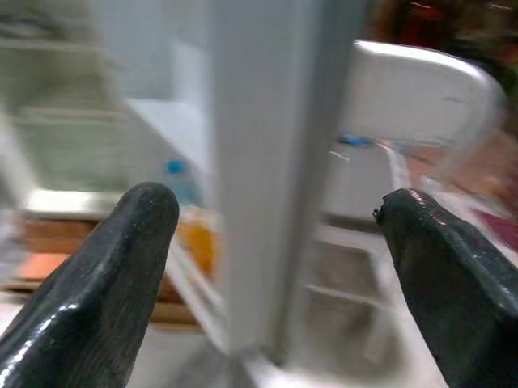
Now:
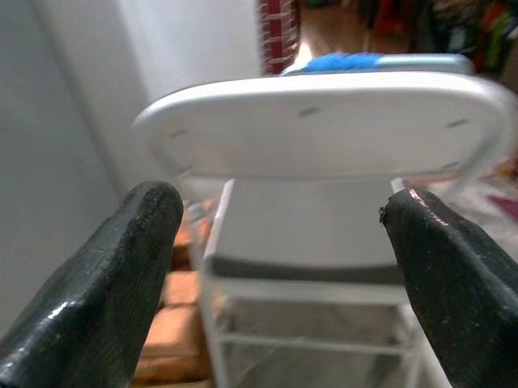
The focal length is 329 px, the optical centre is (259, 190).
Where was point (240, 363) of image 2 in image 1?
hidden
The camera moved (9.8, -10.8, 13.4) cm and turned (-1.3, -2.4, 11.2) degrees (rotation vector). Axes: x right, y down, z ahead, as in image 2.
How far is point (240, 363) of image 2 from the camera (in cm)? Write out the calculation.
Match in image 1: hidden, so can't triangulate
Depth ≈ 84.6 cm
